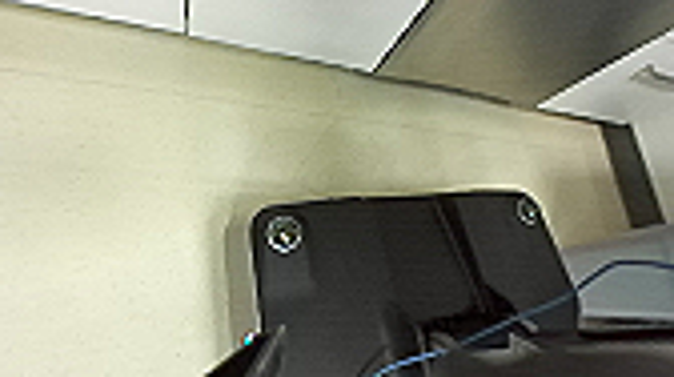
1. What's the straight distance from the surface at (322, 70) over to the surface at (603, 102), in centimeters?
98.6 cm
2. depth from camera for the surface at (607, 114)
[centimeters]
Approximately 135.3 cm.
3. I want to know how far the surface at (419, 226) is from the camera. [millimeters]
719 mm.
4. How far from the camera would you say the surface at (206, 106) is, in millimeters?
Roughly 895 mm.
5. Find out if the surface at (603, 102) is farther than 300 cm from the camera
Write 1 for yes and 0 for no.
0
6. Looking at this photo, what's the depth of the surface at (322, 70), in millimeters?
That's 1063 mm.
